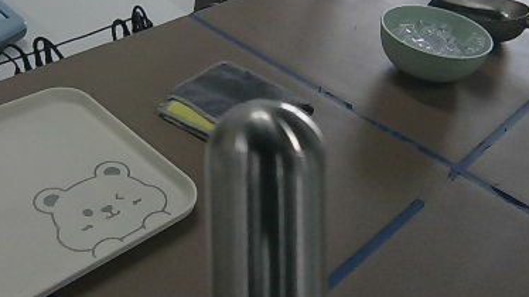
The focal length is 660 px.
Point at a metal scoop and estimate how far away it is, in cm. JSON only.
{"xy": [505, 19], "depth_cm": 78.3}
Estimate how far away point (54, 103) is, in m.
0.60
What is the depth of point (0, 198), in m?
0.51
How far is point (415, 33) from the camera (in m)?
0.77
